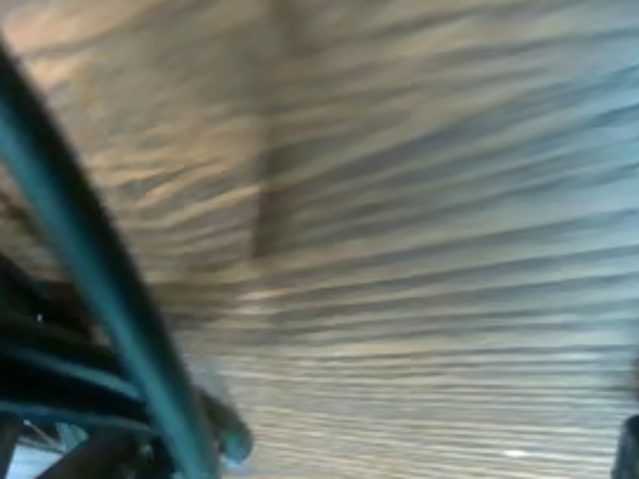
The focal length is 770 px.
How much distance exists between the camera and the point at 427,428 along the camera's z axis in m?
0.135

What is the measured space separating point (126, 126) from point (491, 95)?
2.04 inches

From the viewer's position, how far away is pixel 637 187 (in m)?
0.070

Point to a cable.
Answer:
[10, 128]

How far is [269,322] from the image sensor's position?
0.128 m

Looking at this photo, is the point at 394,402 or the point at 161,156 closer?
the point at 161,156

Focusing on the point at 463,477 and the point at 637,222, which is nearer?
the point at 637,222

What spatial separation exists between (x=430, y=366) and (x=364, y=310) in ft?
0.048

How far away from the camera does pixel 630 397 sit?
99 mm

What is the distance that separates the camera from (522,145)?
0.238 ft

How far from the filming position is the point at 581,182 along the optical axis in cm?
7.3

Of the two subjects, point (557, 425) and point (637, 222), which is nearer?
point (637, 222)

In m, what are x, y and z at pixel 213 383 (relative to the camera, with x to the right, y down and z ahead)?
(-0.021, 0.029, 0.162)

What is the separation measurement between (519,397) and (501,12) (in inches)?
2.62

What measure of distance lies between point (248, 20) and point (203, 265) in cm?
5.4

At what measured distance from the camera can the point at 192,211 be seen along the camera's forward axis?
0.111 meters

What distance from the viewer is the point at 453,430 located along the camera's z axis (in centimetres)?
13.0

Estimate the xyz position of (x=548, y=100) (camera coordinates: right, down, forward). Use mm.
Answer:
(21, -13, 67)
